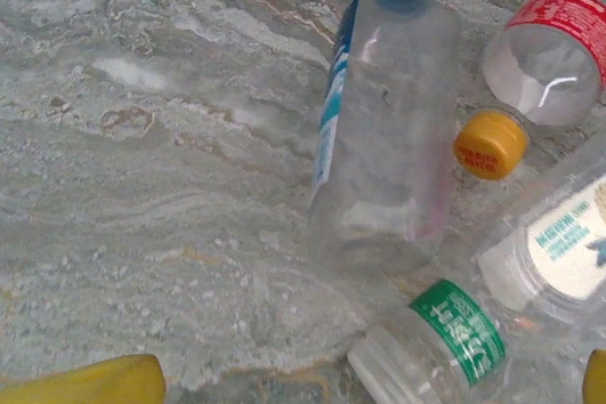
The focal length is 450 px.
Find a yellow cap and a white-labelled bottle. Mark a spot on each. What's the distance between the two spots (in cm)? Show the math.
Yellow cap: pixel (490, 146), depth ~ 19.5 cm
White-labelled bottle: pixel (546, 266), depth ~ 16.2 cm
Offset in the image plane ~ 4.9 cm
Depth offset = 19.5 - 16.2 = 3.3 cm
Total distance = sqrt(offset in the image plane**2 + depth offset**2) = sqrt(4.9**2 + 3.3**2) = 5.9 cm
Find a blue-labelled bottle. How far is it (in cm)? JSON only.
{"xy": [384, 163], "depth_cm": 16.4}
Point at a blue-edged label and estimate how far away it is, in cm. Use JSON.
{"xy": [338, 72], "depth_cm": 18.0}
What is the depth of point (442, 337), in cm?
16.1
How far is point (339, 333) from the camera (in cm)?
19.3
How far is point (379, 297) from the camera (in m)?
0.203
